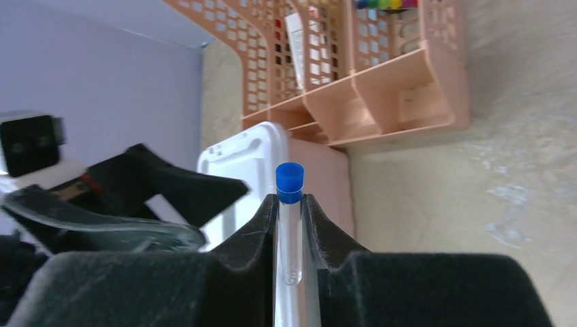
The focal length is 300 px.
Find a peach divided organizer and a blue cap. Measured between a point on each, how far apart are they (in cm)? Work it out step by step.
Peach divided organizer: at (377, 88), depth ≈ 34.0 cm
Blue cap: at (289, 170), depth ≈ 13.2 cm
Difference in the image plane ≈ 13.5 cm
Depth difference = 34.0 - 13.2 = 20.8 cm
Distance = √(difference in the image plane² + depth difference²) = √(13.5² + 20.8²) = 24.8 cm
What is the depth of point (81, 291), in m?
0.032
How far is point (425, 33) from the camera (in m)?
0.257
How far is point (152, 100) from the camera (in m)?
0.849
